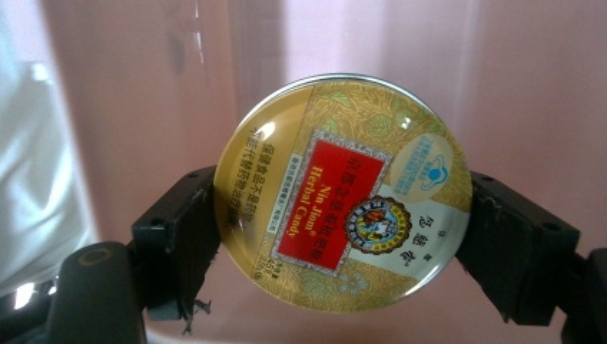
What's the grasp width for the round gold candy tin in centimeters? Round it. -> 7 centimetres
